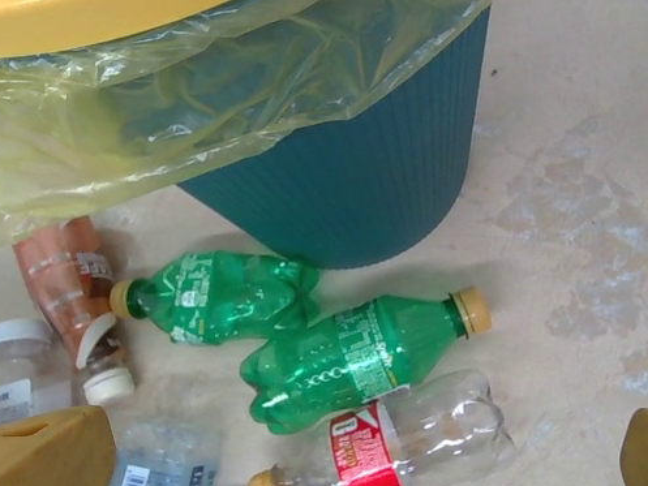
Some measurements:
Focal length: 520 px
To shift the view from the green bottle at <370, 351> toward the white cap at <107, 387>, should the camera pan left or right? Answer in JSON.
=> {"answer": "left"}
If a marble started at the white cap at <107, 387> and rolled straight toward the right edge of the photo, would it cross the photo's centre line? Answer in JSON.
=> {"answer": "yes"}
